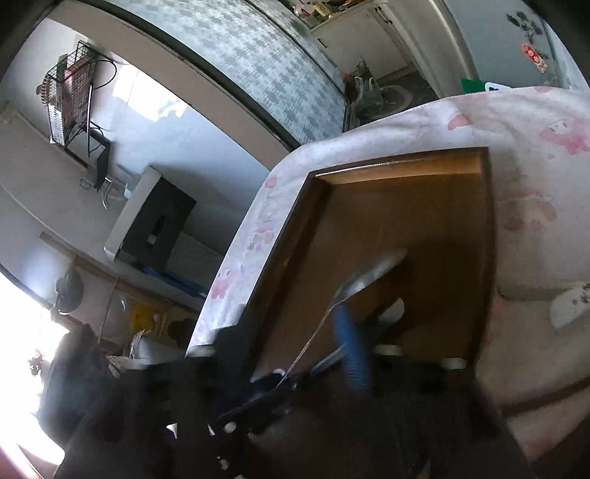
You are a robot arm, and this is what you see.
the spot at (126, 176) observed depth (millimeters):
765
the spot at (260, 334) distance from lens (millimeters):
192
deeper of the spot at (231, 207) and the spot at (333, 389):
spot at (231, 207)
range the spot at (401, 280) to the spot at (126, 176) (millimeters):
1086
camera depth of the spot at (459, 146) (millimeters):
140
